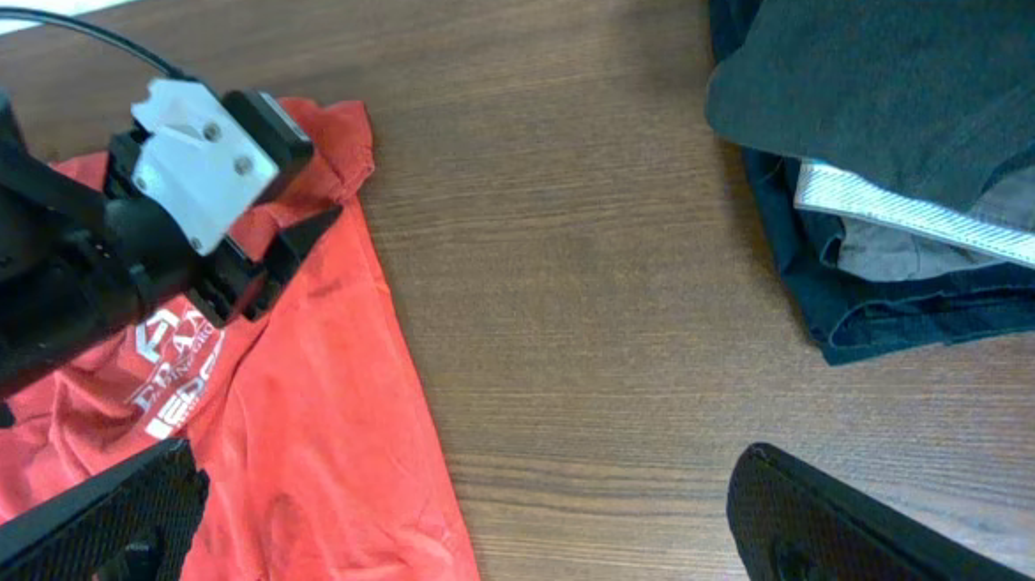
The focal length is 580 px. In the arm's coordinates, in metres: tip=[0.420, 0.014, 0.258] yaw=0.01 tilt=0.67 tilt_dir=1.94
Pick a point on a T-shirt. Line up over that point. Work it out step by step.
T-shirt: pixel (287, 392)
Where the gripper would land: (585, 402)
Offset right in the image ≈ -0.205 m
Offset up in the image ≈ 0.003 m
Image right, in the arm's axes = (cos(yaw), sin(yaw)) = (cos(0.01), sin(0.01)) = (1.000, 0.010)
Image up, in the arm's axes = (-sin(yaw), cos(yaw)) = (-0.010, 1.000)
Move = offset right * image right + offset up * image up = -0.205 * (1.000, 0.010) + 0.003 * (-0.010, 1.000) = (-0.205, 0.001) m
New position = tip + move = (0.420, 0.014) + (-0.205, 0.001) = (0.215, 0.015) m
Length of the move = sqrt((-0.205)^2 + 0.001^2) = 0.205 m
Lined up already (within 0.02 m)? 0.205 >= 0.02, so no
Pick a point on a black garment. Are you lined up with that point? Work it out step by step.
Black garment: pixel (871, 318)
Where the gripper would land: (585, 402)
Offset right in the image ≈ 0.145 m
Offset up in the image ≈ 0.044 m
Image right, in the arm's axes = (cos(yaw), sin(yaw)) = (cos(0.01), sin(0.01)) = (1.000, 0.010)
Image up, in the arm's axes = (-sin(yaw), cos(yaw)) = (-0.010, 1.000)
Move = offset right * image right + offset up * image up = 0.145 * (1.000, 0.010) + 0.044 * (-0.010, 1.000) = (0.145, 0.045) m
New position = tip + move = (0.420, 0.014) + (0.145, 0.045) = (0.565, 0.059) m
Length of the move = sqrt(0.145^2 + 0.045^2) = 0.152 m
Lined up (within 0.02 m)? 0.152 >= 0.02, so no
